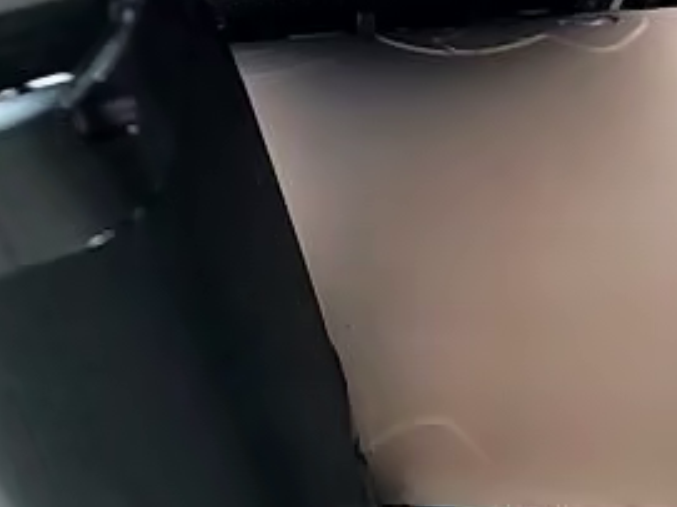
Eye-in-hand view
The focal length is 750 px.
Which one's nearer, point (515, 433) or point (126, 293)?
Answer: Pretty sure it's point (126, 293).
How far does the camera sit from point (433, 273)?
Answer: The camera is 8.5 centimetres from point (433, 273).
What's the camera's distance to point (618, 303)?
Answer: Close to 8.1 centimetres.
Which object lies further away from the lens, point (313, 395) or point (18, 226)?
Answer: Point (313, 395), I'd say.
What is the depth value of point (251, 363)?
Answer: That's 6.6 centimetres.
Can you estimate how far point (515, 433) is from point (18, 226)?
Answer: Roughly 6.0 centimetres.
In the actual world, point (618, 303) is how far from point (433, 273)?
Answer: I get 2.0 centimetres.
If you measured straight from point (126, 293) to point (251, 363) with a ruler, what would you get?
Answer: They're about 1.4 centimetres apart.
